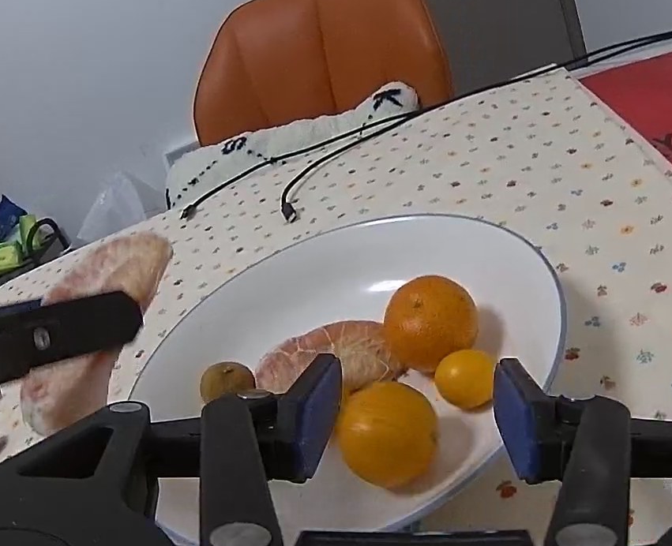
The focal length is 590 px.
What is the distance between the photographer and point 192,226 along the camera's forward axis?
0.560m

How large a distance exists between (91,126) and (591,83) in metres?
1.723

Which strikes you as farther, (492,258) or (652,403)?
(492,258)

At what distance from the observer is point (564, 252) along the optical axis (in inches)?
12.06

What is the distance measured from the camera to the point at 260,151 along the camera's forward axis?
0.934 metres

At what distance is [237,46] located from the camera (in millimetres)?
992

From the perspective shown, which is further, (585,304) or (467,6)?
(467,6)

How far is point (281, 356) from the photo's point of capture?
284 mm

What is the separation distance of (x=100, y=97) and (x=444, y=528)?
187.9 centimetres

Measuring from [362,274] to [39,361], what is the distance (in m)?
0.205

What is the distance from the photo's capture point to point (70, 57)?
1.691 m

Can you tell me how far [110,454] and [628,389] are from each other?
0.668 feet

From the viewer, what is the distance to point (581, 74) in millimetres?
521

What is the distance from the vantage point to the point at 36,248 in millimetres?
1824

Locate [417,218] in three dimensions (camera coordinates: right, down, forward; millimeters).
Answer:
(43, -29, 314)

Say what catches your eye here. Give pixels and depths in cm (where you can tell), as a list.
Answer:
- kumquat (463, 377): 22.7 cm
- brown fruit (227, 381)
- orange (387, 435): 20.2 cm

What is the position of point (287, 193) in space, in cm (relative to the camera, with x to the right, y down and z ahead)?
(-4.4, -6.9, 51.6)

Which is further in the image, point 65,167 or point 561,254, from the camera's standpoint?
point 65,167
